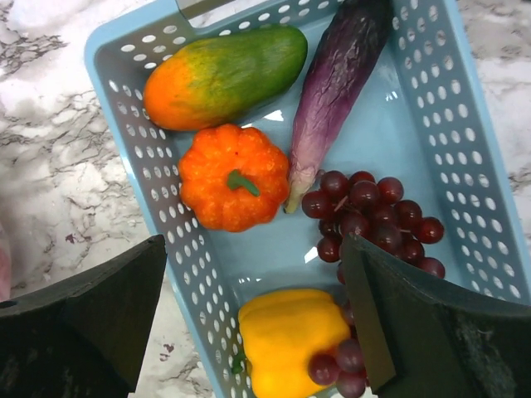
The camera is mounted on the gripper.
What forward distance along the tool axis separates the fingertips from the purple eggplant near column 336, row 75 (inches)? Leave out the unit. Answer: 5.0
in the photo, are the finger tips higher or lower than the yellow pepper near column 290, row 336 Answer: higher
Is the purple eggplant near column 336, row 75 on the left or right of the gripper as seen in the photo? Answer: right
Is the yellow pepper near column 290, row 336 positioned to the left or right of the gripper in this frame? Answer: right
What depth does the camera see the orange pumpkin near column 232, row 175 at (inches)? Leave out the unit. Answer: 8.5
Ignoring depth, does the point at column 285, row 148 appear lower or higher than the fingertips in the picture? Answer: higher
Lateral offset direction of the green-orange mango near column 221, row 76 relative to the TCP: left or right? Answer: left
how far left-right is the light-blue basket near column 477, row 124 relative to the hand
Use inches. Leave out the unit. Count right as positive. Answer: +5.0
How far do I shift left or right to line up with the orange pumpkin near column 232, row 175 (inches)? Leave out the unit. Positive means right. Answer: -0.7
